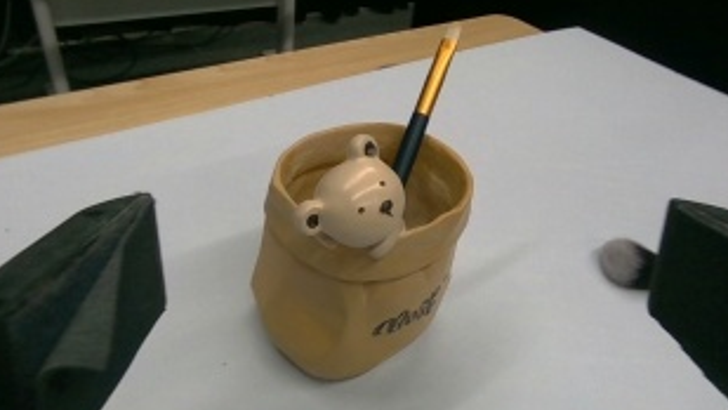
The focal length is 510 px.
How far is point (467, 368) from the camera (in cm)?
22.1
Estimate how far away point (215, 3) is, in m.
1.63
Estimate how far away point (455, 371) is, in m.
0.22
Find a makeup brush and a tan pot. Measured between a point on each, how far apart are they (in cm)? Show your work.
Makeup brush: pixel (625, 260), depth ~ 26.6 cm
Tan pot: pixel (347, 302), depth ~ 17.8 cm
Difference in the image plane ~ 14.4 cm
Depth difference = 26.6 - 17.8 = 8.8 cm
Straight-line distance = sqrt(difference in the image plane**2 + depth difference**2) = sqrt(14.4**2 + 8.8**2) = 16.9 cm
